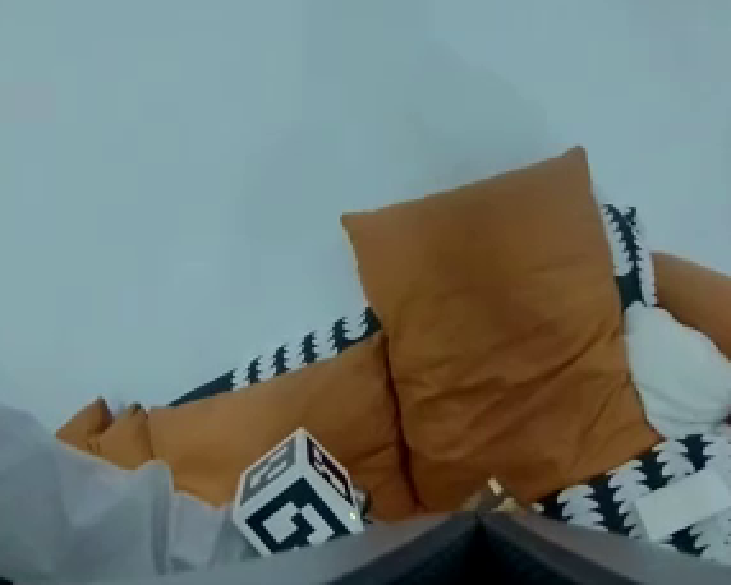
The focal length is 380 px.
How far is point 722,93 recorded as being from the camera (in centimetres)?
46.6

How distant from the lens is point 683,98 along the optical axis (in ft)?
1.607

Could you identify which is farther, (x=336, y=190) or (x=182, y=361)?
(x=182, y=361)

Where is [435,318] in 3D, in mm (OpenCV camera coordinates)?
(94, 34, 515)

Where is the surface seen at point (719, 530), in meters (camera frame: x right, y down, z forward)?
(0.356, 0.254, 0.245)

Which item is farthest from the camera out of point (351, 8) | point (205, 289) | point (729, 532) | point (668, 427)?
point (205, 289)

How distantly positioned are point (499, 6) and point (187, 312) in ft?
2.604

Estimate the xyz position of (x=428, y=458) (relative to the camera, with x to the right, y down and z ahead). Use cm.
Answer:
(8.0, 23.3, 50.4)

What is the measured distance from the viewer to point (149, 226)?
0.745 m

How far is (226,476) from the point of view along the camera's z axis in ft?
2.096

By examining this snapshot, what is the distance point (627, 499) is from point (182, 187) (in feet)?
2.805

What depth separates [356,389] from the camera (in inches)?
23.58

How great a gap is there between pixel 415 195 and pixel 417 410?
349 millimetres

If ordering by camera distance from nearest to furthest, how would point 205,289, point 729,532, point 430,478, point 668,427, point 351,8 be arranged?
point 729,532
point 668,427
point 430,478
point 351,8
point 205,289

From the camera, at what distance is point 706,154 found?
1.664 ft

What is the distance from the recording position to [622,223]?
0.541m

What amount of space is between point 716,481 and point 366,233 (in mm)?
580

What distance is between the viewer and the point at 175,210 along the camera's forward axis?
725 mm

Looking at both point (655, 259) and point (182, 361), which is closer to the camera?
point (655, 259)

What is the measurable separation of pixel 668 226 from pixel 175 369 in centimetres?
105.5

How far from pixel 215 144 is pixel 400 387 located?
0.521m

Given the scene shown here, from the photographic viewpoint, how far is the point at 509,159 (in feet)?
1.940

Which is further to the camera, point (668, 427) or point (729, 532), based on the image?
point (668, 427)
